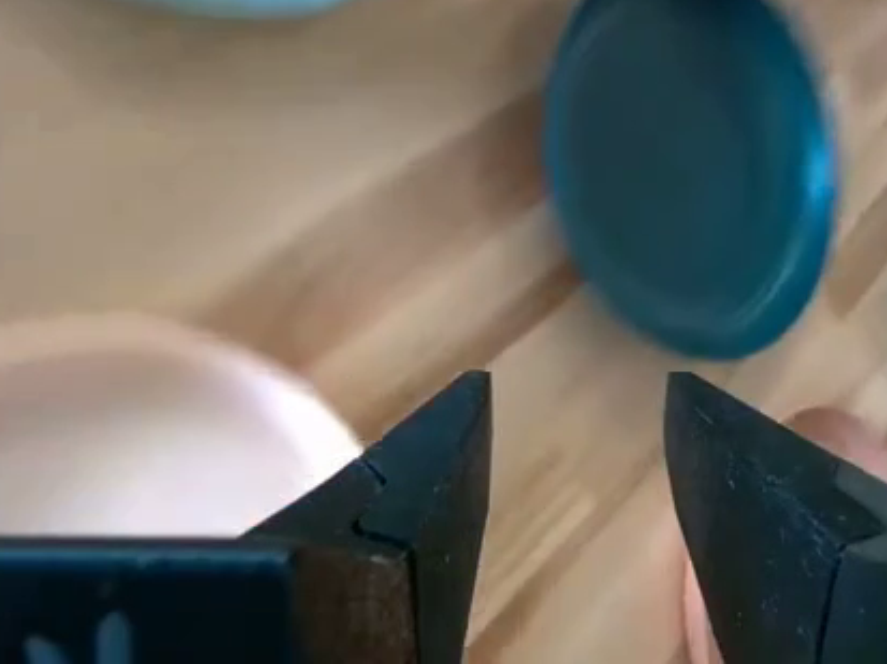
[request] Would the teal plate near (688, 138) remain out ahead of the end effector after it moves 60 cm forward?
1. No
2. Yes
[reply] 1.
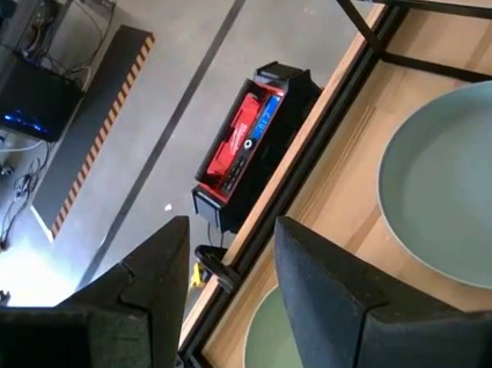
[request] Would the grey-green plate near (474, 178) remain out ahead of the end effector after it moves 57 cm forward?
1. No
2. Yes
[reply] 1.
